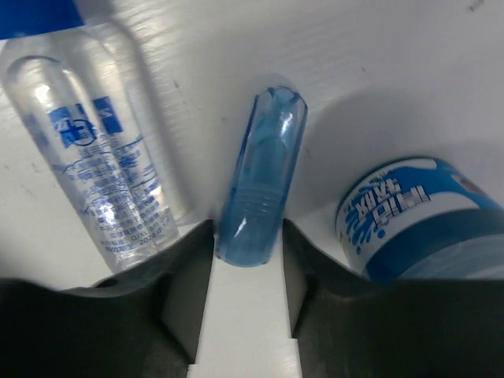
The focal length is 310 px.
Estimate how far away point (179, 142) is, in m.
0.123
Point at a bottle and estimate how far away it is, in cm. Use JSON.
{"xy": [64, 83], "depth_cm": 8.7}
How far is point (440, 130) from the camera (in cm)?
12.7
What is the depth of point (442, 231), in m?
0.097
